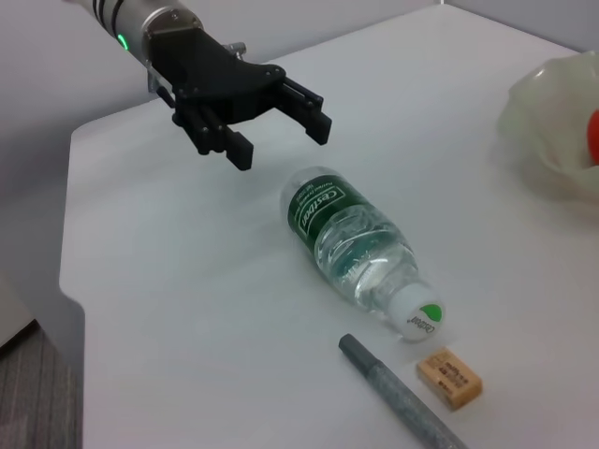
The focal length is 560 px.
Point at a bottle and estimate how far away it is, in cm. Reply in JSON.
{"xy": [362, 254], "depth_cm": 36.9}
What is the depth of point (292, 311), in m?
0.41
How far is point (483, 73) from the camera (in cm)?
65.9
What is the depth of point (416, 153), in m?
0.55
